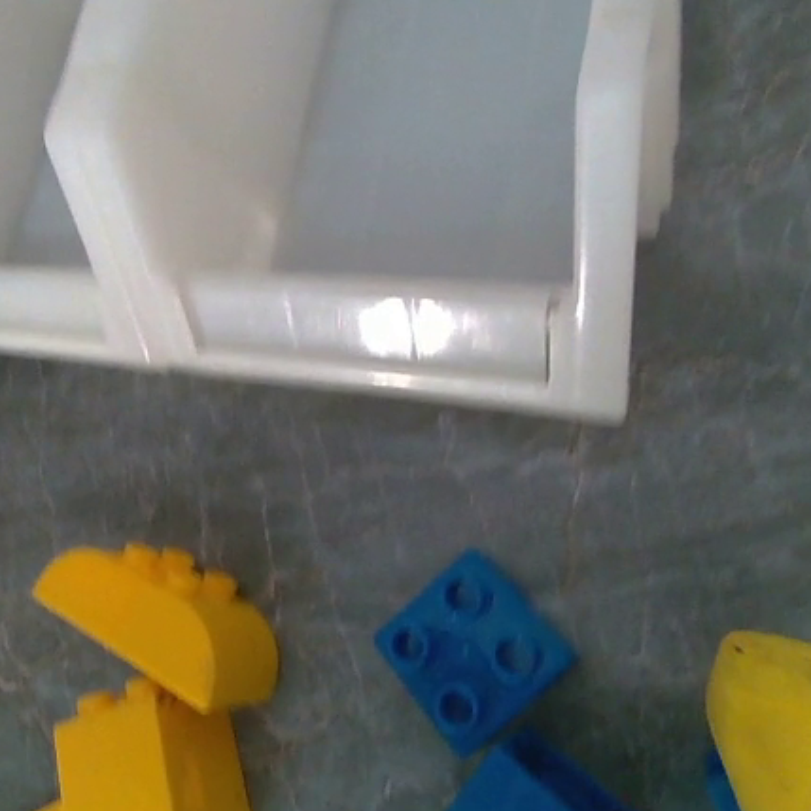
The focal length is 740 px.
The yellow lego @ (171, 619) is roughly 0.03 m across.
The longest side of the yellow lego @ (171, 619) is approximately 0.06 m.
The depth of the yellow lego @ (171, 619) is 0.18 m.
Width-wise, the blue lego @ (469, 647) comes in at 0.03 m.
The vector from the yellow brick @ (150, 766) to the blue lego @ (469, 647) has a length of 0.08 m.
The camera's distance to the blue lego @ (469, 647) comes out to 0.16 m.
